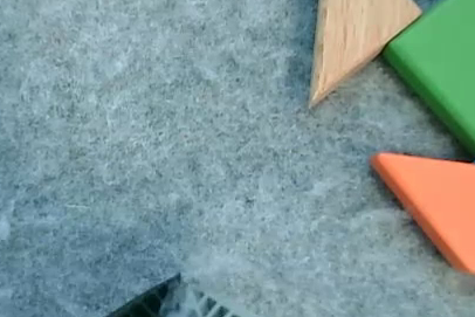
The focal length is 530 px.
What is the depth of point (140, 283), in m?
0.14
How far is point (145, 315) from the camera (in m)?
0.12
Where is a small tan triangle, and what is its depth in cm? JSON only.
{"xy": [365, 7], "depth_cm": 12.7}
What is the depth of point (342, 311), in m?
0.13
